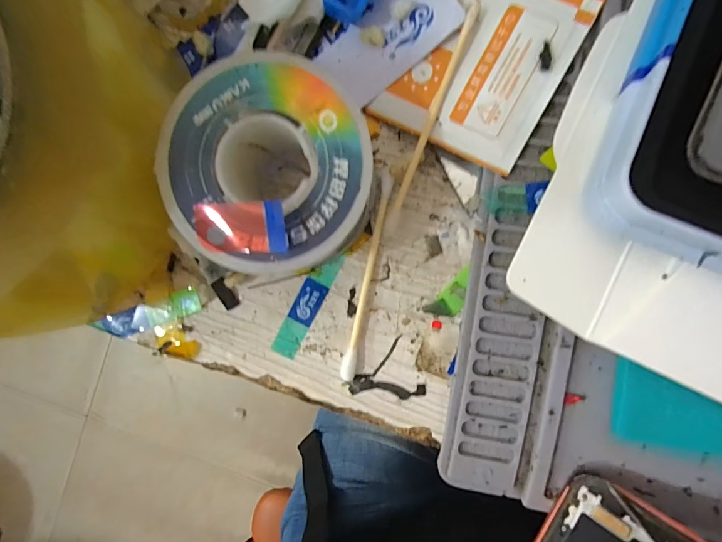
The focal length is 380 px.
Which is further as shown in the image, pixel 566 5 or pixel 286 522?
pixel 286 522

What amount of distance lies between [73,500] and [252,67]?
120.7cm

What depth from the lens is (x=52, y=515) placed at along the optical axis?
2.991 ft

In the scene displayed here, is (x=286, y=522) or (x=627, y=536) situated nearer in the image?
(x=627, y=536)

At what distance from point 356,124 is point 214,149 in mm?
37

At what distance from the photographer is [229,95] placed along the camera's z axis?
0.314 ft

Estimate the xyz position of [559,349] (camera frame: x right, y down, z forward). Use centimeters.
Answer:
(5.8, 2.3, 11.2)

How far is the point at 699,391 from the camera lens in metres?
0.102

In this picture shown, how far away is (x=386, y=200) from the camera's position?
123 millimetres

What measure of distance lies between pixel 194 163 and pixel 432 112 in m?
0.069

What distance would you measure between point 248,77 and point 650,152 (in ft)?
0.321

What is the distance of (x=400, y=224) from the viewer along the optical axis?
0.402 ft

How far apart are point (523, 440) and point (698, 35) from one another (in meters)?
0.114

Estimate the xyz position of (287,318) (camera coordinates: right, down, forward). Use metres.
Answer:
(-0.024, 0.016, 0.127)

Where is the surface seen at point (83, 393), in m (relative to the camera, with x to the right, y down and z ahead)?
(-0.688, 0.302, 0.950)

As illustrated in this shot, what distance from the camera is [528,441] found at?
0.118 meters

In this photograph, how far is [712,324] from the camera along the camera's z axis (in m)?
0.100

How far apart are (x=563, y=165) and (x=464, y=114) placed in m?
0.033

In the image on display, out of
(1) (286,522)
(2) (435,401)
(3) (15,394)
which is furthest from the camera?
(3) (15,394)

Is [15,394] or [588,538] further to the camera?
[15,394]

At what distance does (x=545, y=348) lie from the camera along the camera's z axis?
11.5 centimetres

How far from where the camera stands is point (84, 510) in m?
0.902

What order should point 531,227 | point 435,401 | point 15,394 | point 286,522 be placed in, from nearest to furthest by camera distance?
point 531,227 < point 435,401 < point 286,522 < point 15,394
